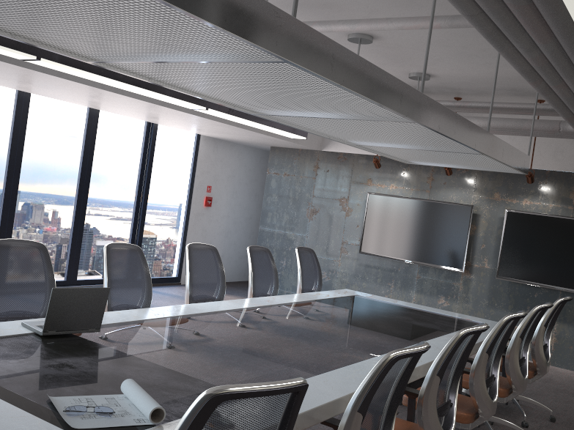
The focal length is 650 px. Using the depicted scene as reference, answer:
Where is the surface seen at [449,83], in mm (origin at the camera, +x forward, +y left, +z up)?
(8018, -1985, 1604)

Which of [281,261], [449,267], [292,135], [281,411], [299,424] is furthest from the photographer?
[281,261]

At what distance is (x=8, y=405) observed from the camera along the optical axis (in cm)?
247

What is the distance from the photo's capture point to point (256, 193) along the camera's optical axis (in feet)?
41.0

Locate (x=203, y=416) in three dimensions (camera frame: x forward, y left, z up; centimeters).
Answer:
(178, 23, -55)

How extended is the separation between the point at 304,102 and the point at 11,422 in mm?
2602

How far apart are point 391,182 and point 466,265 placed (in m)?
1.67

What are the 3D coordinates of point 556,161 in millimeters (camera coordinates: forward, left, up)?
(8769, -3563, 710)

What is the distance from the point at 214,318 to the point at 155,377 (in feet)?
5.37

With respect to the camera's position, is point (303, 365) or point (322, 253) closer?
point (303, 365)

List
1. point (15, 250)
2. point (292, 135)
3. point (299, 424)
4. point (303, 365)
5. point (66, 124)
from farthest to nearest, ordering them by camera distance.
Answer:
1. point (66, 124)
2. point (292, 135)
3. point (15, 250)
4. point (303, 365)
5. point (299, 424)

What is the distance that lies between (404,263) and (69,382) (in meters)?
7.45

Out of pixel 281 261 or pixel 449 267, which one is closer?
pixel 449 267

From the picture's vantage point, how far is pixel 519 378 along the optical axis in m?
5.10

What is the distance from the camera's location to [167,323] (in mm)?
4344

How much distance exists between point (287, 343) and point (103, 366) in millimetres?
1430

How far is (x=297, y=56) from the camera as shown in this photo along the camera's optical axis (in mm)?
2926

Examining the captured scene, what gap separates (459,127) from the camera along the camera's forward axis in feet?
16.3

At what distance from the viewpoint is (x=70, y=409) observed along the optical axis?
8.13 ft

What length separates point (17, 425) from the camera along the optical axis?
7.54ft

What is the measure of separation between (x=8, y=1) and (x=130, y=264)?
2.77 meters

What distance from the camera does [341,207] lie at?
10.4 meters

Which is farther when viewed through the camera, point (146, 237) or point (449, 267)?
point (146, 237)
